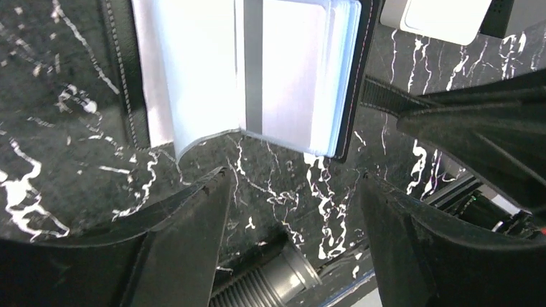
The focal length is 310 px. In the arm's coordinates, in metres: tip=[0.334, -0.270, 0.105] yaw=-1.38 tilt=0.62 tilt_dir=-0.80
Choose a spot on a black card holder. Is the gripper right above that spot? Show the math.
Black card holder: pixel (123, 37)
Spot straight below the gripper: (234, 110)
Offset right in the image ≈ -0.053 m
Offset up in the image ≈ 0.052 m
Image right, in the arm's axes = (cos(yaw), sin(yaw)) = (cos(-1.38), sin(-1.38)) = (0.190, -0.982)
Image up, in the arm's axes = (-sin(yaw), cos(yaw)) = (0.982, 0.190)
Move = offset right * image right + offset up * image up = -0.053 * (0.190, -0.982) + 0.052 * (0.982, 0.190) = (0.041, 0.062) m
Target = tip + move = (0.334, -0.270) + (0.041, 0.062) = (0.375, -0.208) m
Distance to move = sqrt(0.041^2 + 0.062^2) = 0.074 m
Lined up (within 0.02 m)? 0.074 >= 0.02, so no
